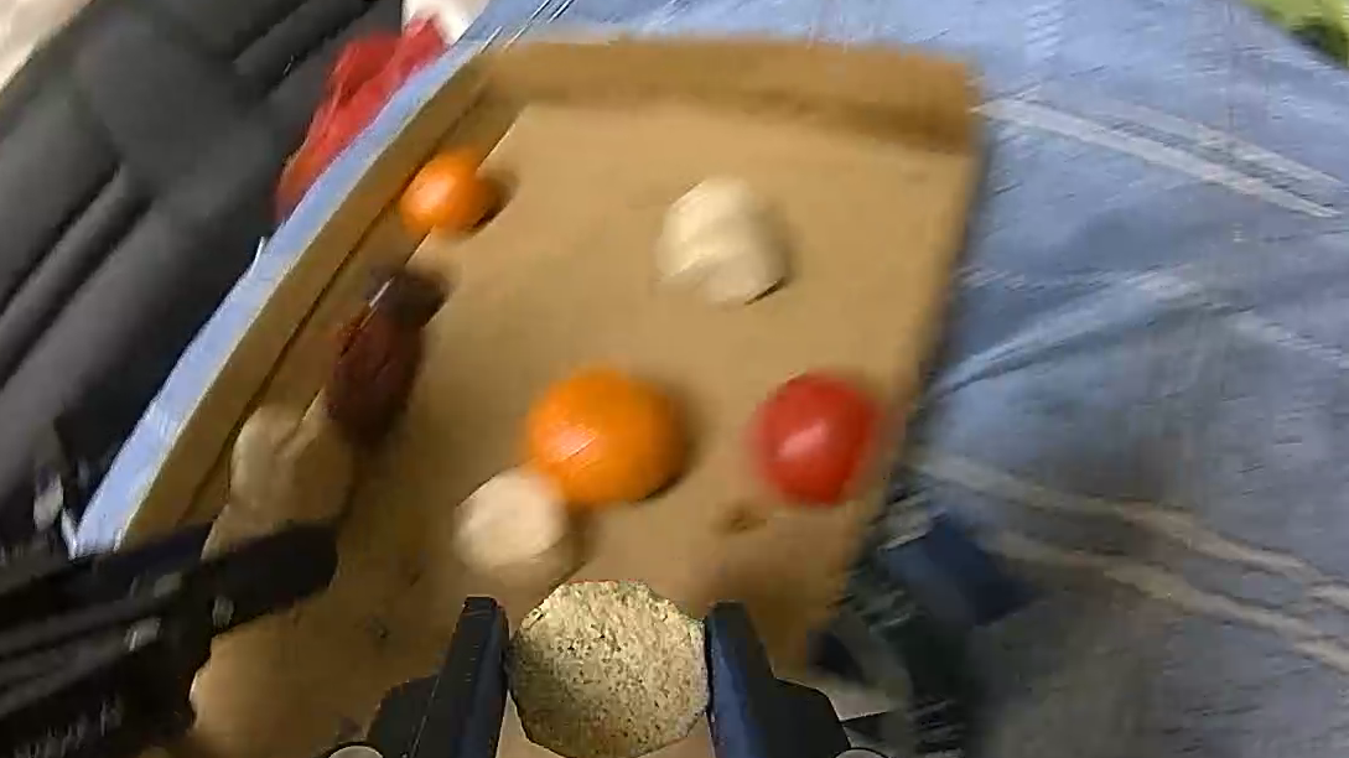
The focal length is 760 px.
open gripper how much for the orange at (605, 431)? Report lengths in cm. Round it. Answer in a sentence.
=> To fit around the orange at (605, 431), the fingers should spread 4 cm.
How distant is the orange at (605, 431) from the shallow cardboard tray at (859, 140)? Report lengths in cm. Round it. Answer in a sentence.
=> distance from the shallow cardboard tray at (859, 140) to the orange at (605, 431) is roughly 14 cm
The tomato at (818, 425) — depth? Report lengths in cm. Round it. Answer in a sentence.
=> The camera's distance to the tomato at (818, 425) comes out to 16 cm.
